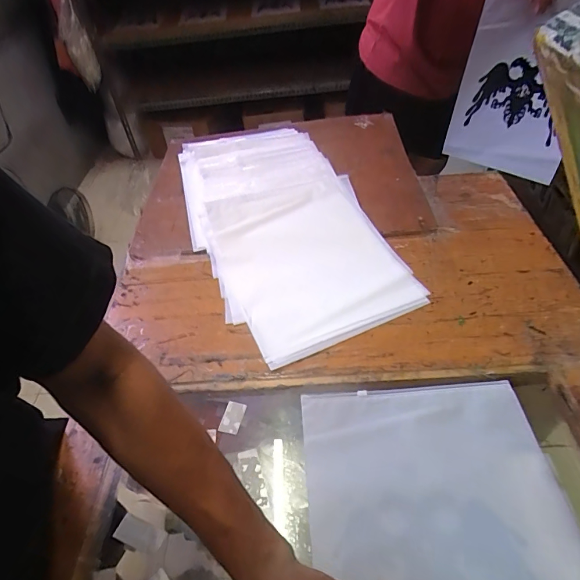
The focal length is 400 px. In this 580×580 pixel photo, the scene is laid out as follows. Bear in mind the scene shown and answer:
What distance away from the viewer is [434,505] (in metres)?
0.43

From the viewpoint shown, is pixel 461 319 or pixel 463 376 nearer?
pixel 463 376

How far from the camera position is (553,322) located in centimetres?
56.9

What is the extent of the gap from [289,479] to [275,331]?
0.679 feet

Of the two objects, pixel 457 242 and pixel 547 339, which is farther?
pixel 457 242

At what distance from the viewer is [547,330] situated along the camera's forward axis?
56.4 cm

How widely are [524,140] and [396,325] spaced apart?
62.4cm

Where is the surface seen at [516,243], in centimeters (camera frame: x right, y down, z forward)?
(38.9, -8.0, 68.2)

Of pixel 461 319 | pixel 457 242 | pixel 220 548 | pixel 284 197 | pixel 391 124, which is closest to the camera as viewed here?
pixel 220 548

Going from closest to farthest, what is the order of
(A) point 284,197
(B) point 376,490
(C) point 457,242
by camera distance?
1. (B) point 376,490
2. (C) point 457,242
3. (A) point 284,197

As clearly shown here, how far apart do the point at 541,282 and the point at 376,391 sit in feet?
1.07

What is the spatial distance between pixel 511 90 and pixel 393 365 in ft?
2.40

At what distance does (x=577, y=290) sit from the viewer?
1.960ft

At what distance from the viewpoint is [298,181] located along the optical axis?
0.80 m

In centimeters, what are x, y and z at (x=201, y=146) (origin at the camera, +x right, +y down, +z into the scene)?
(-20.3, -33.0, 91.6)

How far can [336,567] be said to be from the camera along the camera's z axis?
0.40m

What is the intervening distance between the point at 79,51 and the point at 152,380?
189.8 cm

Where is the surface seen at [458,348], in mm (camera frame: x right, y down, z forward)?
(236, 82, 557)

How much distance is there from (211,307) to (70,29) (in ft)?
5.50

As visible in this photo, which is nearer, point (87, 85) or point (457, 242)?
point (457, 242)

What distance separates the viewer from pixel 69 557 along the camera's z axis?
0.42 meters

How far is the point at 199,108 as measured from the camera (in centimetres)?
201.4

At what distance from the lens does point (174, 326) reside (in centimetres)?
62.5
